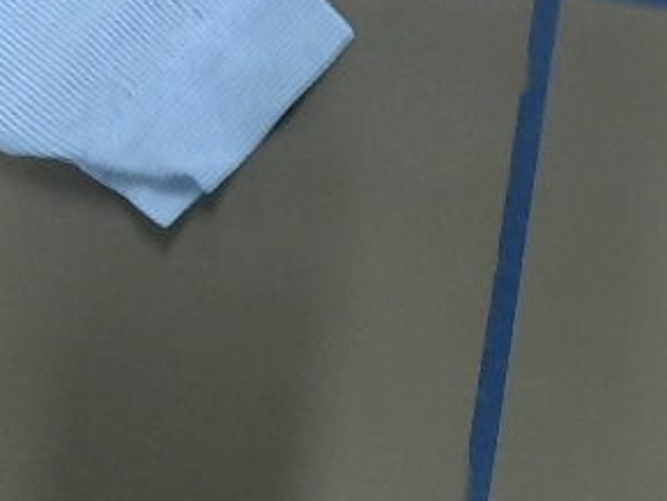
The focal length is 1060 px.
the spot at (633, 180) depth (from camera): 15.3 in
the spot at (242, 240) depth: 15.6 in
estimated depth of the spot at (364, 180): 15.5 in
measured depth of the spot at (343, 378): 15.5 in
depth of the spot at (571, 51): 15.4 in
